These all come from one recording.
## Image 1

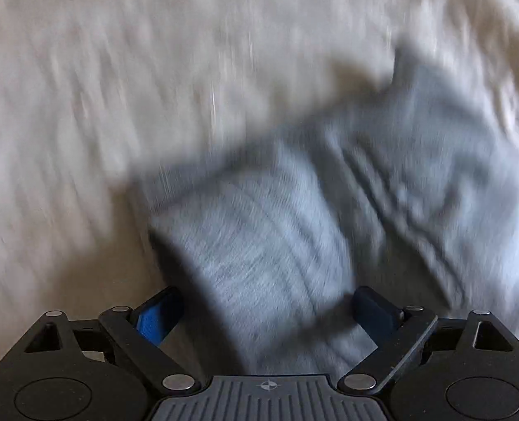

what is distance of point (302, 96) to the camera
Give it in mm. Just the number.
239
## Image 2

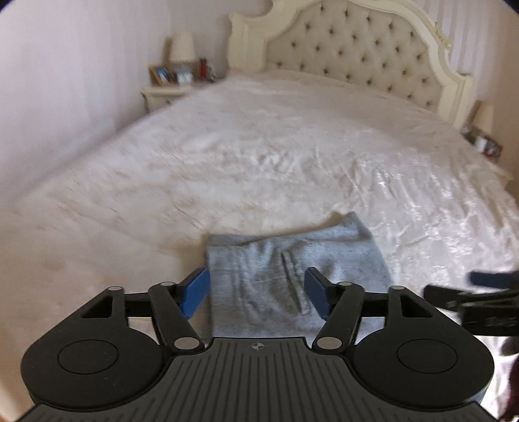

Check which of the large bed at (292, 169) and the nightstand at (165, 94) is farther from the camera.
nightstand
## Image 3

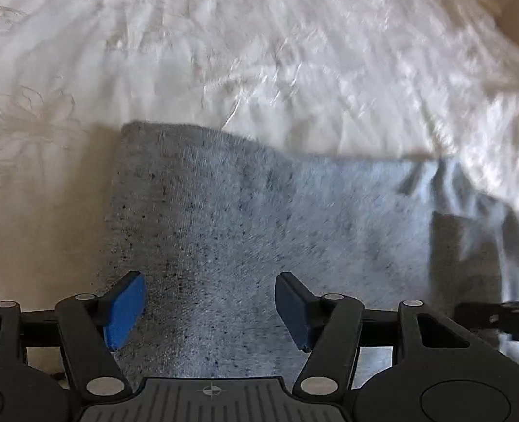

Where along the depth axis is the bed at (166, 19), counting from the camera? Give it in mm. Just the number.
271
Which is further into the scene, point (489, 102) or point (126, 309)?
point (489, 102)
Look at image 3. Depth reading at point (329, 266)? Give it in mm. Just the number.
211
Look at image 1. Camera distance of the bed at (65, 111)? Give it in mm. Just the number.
203
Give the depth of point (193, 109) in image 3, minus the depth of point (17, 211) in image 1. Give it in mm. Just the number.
75
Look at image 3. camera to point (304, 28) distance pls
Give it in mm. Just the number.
341
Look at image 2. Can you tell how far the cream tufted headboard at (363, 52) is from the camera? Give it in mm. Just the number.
1250
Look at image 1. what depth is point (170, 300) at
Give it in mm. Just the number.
123
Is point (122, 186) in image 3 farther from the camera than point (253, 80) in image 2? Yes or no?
No
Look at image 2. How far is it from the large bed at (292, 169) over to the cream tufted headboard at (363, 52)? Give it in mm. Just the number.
1392
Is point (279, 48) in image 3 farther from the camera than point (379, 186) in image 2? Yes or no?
No
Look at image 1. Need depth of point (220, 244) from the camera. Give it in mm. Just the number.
136
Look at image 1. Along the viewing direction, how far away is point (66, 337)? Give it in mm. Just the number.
73
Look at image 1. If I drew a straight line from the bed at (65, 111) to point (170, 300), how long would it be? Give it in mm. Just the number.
186
